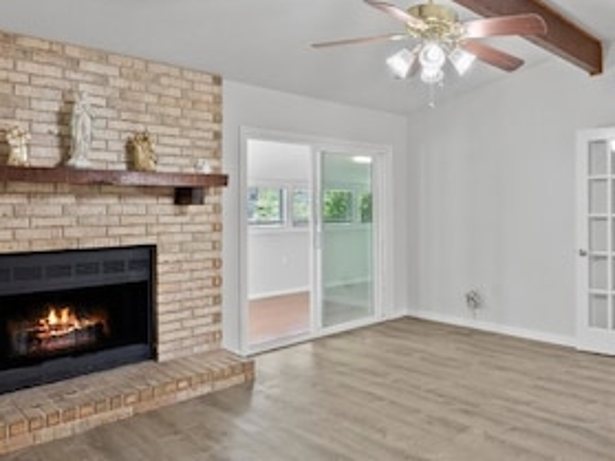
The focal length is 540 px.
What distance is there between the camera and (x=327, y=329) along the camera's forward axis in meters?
5.90

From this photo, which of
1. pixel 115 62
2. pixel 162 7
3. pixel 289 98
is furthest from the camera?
pixel 289 98

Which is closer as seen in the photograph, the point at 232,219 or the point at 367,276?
the point at 232,219

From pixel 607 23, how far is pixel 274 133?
3.13 meters

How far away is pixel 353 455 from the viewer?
3.05 m

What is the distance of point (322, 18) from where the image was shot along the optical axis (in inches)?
156

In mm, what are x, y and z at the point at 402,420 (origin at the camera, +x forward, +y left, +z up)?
(3455, -644, -1232)

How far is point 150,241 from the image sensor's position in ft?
15.5

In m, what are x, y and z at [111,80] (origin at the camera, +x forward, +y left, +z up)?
(4.50, 1.37, 1.13)

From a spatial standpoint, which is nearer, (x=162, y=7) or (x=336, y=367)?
(x=162, y=7)

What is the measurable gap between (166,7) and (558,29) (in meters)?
2.80

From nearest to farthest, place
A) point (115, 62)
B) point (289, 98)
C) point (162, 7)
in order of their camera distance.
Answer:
point (162, 7)
point (115, 62)
point (289, 98)

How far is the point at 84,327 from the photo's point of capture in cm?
464

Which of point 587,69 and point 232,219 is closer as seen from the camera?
point 587,69

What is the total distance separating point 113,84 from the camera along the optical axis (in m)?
4.51

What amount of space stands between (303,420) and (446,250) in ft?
10.3

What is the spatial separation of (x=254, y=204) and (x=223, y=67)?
147 inches

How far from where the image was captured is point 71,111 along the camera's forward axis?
4.32m

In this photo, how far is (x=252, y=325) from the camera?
648cm

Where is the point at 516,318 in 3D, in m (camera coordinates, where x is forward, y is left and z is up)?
(5.35, -2.24, -0.94)

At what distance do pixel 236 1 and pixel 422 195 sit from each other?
3.44 metres

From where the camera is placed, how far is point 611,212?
4.45 m

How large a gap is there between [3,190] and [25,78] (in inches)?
30.2
